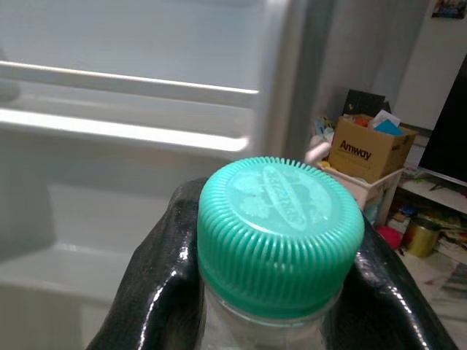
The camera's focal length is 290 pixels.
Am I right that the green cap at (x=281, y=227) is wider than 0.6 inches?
Yes
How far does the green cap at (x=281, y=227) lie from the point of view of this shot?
Around 5.7 centimeters.
